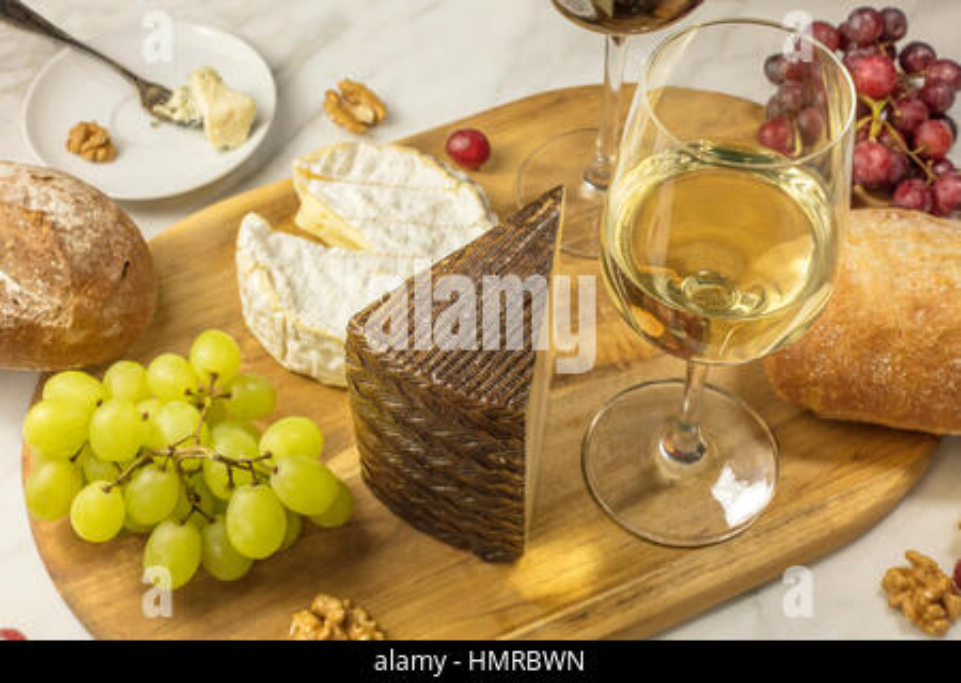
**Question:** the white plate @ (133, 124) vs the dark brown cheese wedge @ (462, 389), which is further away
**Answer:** the white plate

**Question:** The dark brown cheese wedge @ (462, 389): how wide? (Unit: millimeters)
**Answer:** around 72 mm

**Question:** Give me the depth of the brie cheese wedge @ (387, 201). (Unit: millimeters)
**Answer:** around 771 mm

